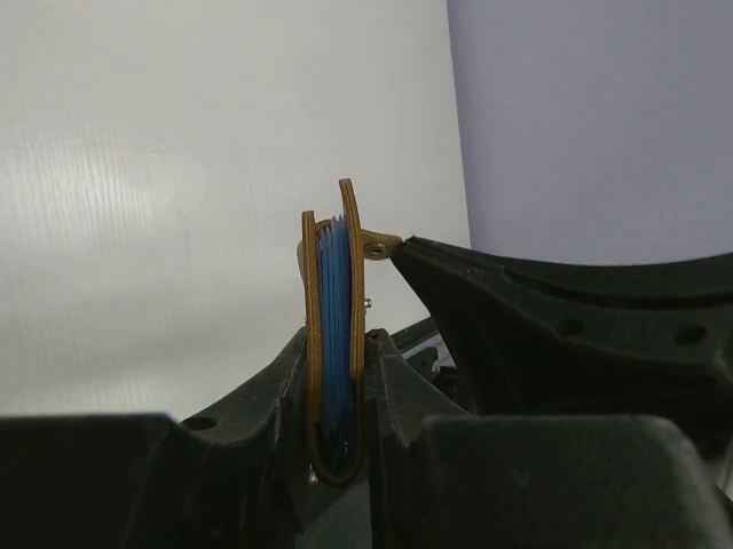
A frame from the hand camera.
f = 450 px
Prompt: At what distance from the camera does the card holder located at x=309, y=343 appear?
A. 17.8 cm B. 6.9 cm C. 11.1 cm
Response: C.

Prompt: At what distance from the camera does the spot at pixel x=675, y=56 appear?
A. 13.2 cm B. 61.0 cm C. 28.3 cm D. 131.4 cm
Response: B.

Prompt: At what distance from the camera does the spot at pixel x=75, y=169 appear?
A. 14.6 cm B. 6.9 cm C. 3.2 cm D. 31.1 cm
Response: D.

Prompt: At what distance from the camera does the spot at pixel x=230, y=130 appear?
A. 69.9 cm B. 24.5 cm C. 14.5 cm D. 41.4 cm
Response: D.

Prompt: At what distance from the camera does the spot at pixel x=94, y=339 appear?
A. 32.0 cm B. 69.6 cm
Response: A.

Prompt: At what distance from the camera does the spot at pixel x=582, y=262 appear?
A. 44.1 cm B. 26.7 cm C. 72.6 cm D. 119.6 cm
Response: C.

